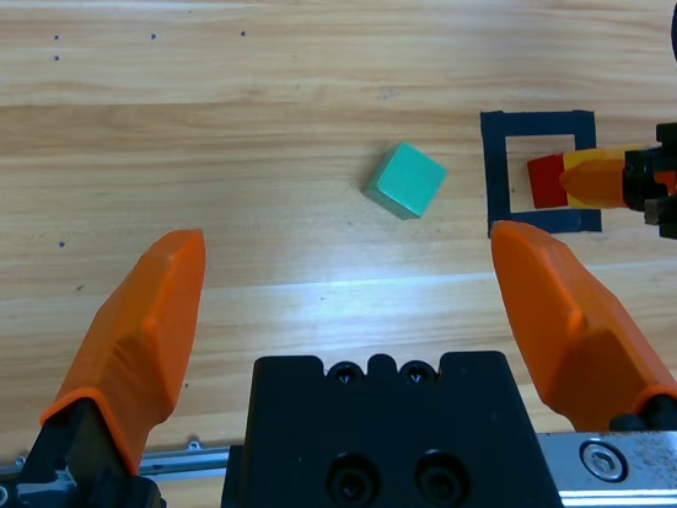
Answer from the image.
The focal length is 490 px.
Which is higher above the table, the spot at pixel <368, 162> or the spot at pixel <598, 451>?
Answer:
the spot at pixel <598, 451>
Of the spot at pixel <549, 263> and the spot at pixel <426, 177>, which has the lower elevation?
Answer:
the spot at pixel <426, 177>
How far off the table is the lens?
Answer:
about 14.5 inches
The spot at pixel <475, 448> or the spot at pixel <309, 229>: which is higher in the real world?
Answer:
the spot at pixel <475, 448>
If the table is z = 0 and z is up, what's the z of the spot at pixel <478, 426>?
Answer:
about 11.9 inches
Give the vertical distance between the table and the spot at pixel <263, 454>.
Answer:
about 11.9 inches
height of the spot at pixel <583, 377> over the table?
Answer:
about 10.9 inches
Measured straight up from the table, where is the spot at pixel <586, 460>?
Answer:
about 12.0 inches
